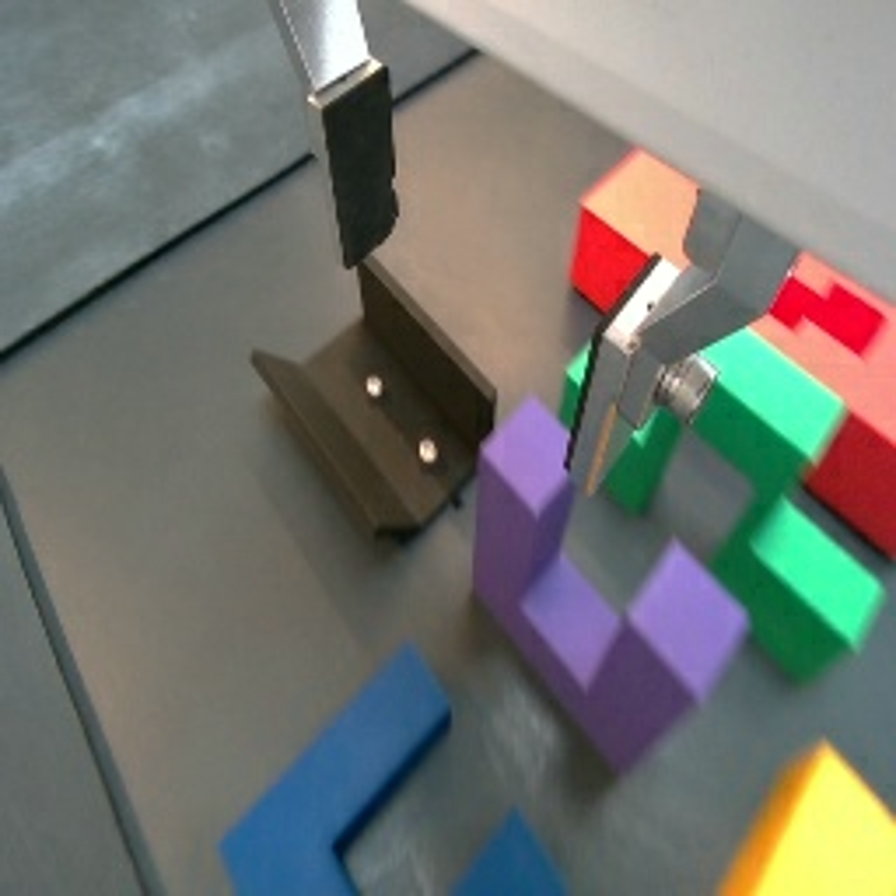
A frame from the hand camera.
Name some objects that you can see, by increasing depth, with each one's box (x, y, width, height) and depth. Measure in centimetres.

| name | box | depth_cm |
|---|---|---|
| purple block | [584, 542, 165, 228] | 18.1 |
| purple block | [472, 399, 102, 207] | 20.4 |
| yellow block | [718, 742, 178, 154] | 20.9 |
| green block | [693, 329, 151, 175] | 21.6 |
| blue block | [220, 648, 232, 248] | 21.8 |
| green block | [714, 497, 172, 182] | 24.1 |
| green block | [606, 410, 76, 104] | 28.2 |
| green block | [560, 343, 32, 84] | 30.0 |
| black metal bracket | [252, 259, 245, 277] | 33.7 |
| red block | [570, 150, 126, 162] | 34.3 |

